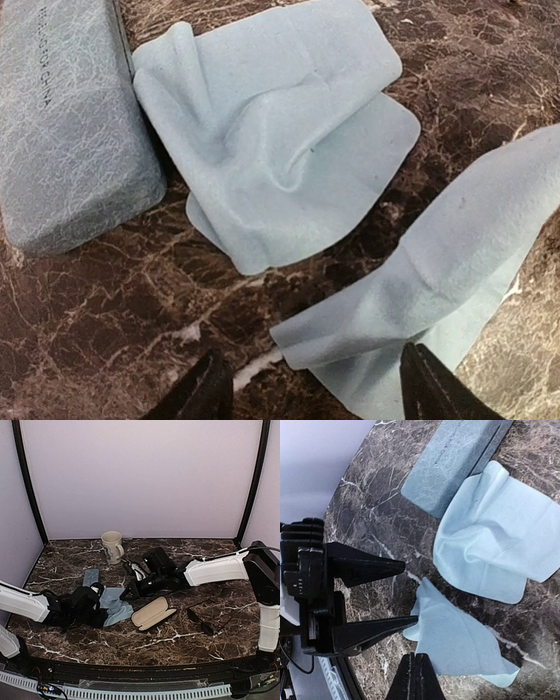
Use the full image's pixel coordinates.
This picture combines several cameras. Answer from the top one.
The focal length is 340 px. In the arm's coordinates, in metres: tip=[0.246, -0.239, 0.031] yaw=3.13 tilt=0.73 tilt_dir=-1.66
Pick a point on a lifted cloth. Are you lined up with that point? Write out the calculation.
Lifted cloth: pixel (467, 261)
Where the gripper would land if lowered straight down: (315, 357)
Error right in the image ≈ 0.036 m
Error up in the image ≈ 0.027 m
Image right, in the arm's axes = (cos(yaw), sin(yaw)) = (cos(3.13), sin(3.13)) = (-1.000, 0.012)
Image up, in the arm's axes = (-sin(yaw), cos(yaw)) = (-0.012, -1.000)
Move = error right * image right + error up * image up = 0.036 * (-1.000, 0.012) + 0.027 * (-0.012, -1.000) = (-0.036, -0.027) m
Goal = tip + move = (0.246, -0.239) + (-0.036, -0.027) = (0.210, -0.266) m
Length of the move = sqrt((-0.036)^2 + (-0.027)^2) = 0.045 m
Lined up (within 0.02 m)? 0.045 >= 0.02, so no
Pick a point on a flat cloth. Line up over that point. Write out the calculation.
Flat cloth: pixel (278, 132)
Where the gripper would land if lowered straight down: (315, 357)
Error right in the image ≈ -0.012 m
Error up in the image ≈ 0.079 m
Image right, in the arm's axes = (cos(yaw), sin(yaw)) = (cos(3.13), sin(3.13)) = (-1.000, 0.012)
Image up, in the arm's axes = (-sin(yaw), cos(yaw)) = (-0.012, -1.000)
Move = error right * image right + error up * image up = -0.012 * (-1.000, 0.012) + 0.079 * (-0.012, -1.000) = (0.011, -0.079) m
Goal = tip + move = (0.246, -0.239) + (0.011, -0.079) = (0.257, -0.318) m
Length of the move = sqrt(0.011^2 + (-0.079)^2) = 0.080 m
Lined up before moving (within 0.02 m)? 0.080 >= 0.02, so no
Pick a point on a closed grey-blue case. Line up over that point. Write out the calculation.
Closed grey-blue case: pixel (69, 112)
Where the gripper would land if lowered straight down: (315, 357)
Error right in the image ≈ -0.087 m
Error up in the image ≈ 0.079 m
Image right, in the arm's axes = (cos(yaw), sin(yaw)) = (cos(3.13), sin(3.13)) = (-1.000, 0.012)
Image up, in the arm's axes = (-sin(yaw), cos(yaw)) = (-0.012, -1.000)
Move = error right * image right + error up * image up = -0.087 * (-1.000, 0.012) + 0.079 * (-0.012, -1.000) = (0.086, -0.080) m
Goal = tip + move = (0.246, -0.239) + (0.086, -0.080) = (0.332, -0.319) m
Length of the move = sqrt(0.086^2 + (-0.080)^2) = 0.117 m
Lined up before moving (within 0.02 m)? 0.117 >= 0.02, so no
